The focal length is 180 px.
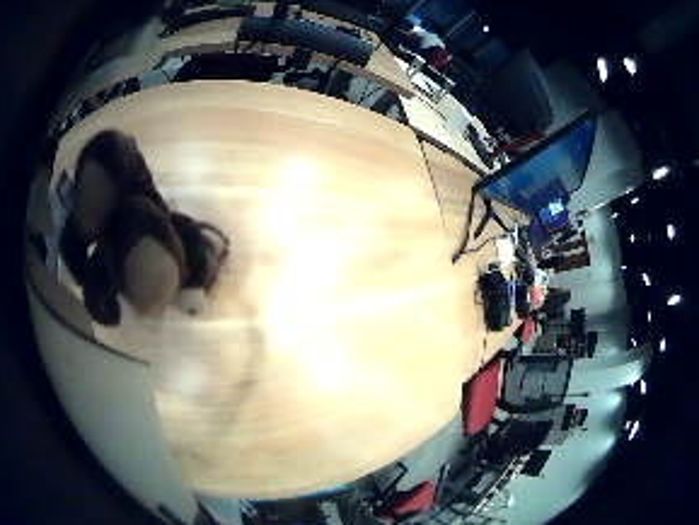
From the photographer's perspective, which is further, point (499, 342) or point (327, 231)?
point (499, 342)

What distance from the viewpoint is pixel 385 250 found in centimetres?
29.1

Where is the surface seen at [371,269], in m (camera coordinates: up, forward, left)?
(-0.012, 0.273, -0.033)

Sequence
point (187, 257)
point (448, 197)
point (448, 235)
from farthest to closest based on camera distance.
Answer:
1. point (448, 197)
2. point (448, 235)
3. point (187, 257)

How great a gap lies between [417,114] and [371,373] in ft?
2.634

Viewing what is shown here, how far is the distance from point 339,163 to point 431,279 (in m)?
0.272

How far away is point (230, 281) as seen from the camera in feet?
0.615

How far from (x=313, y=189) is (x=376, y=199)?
0.112 m

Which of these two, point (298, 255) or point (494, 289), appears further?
point (494, 289)

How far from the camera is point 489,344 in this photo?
0.488 metres

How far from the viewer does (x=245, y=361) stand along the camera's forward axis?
0.179 meters

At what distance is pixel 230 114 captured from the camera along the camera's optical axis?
20.3 cm

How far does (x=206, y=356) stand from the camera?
0.524 feet

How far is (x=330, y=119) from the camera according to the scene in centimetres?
28.9

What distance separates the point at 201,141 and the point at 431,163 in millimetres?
595

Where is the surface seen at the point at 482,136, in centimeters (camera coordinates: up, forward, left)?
(91.4, 94.6, -100.2)

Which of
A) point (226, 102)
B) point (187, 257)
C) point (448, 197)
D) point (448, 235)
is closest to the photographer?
point (187, 257)

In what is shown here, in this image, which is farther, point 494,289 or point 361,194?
point 494,289

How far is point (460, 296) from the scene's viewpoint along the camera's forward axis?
1.435 ft

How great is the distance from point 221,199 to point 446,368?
1.570 feet

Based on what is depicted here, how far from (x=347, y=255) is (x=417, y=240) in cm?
15.3

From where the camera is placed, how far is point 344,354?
9.17 inches

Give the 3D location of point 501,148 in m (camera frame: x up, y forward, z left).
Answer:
(0.655, 0.733, -0.919)
